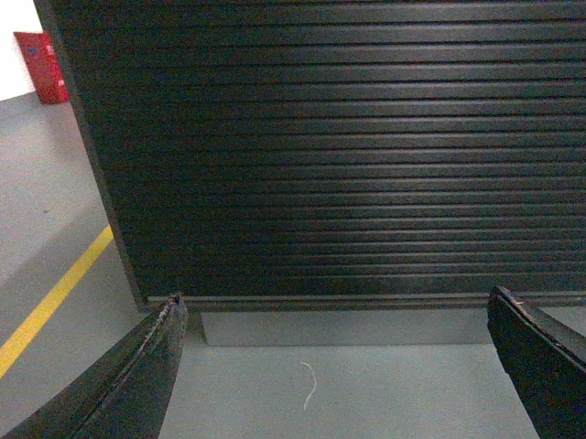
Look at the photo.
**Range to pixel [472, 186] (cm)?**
54.8 cm

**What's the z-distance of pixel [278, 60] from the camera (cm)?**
46.7 cm

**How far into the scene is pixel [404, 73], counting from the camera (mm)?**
474 mm

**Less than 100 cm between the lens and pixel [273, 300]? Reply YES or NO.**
YES

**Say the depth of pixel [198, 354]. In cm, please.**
75.2 cm

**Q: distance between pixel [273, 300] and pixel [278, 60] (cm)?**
39.2 cm

